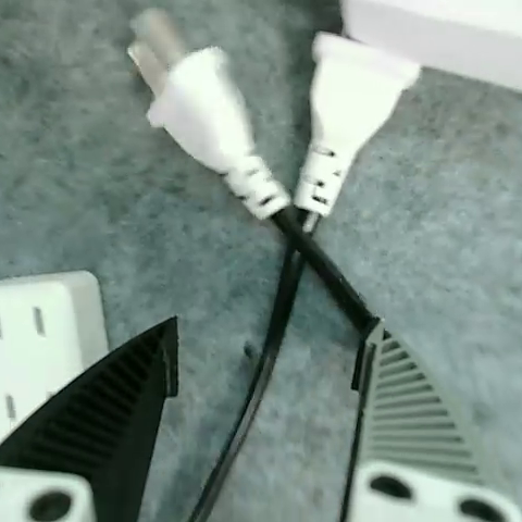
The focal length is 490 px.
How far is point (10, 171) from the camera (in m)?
0.14
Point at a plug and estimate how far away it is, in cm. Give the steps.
Pixel: (360, 81)
Endpoints: (313, 211), (370, 47)
Span in the image = sqrt((370 - 313)**2 + (211 - 47)**2) = 174 px
Real span ~ 3.7 cm
Depth = focal length * real span / span in the image = 490 * 3.7 / 174 = 10.4 cm
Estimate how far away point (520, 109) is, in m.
0.11
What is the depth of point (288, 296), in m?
0.12
